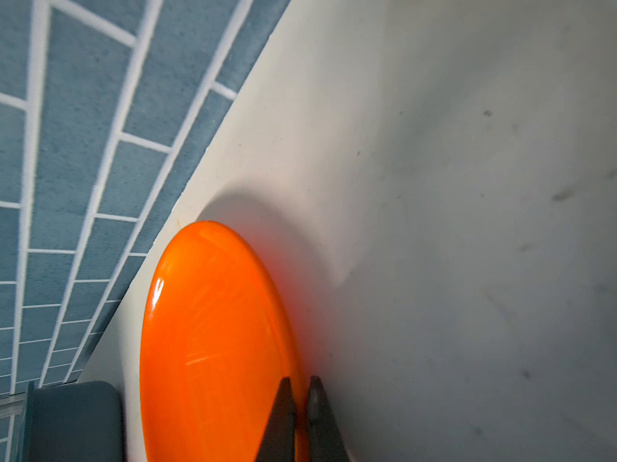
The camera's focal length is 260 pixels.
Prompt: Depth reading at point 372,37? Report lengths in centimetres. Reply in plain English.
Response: The camera is 10.2 cm from point 372,37.

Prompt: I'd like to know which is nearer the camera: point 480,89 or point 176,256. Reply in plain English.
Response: Going with point 480,89.

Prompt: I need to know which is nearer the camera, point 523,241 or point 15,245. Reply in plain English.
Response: Point 523,241, I think.

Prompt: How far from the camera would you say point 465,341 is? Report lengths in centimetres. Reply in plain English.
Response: It's about 6.8 cm away.

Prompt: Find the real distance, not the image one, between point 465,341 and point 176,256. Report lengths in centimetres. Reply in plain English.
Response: Close to 14.9 cm.

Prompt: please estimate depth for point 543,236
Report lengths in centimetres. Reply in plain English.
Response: The depth is 6.2 cm.

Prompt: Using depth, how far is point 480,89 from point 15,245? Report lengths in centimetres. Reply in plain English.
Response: My estimate is 36.0 cm.

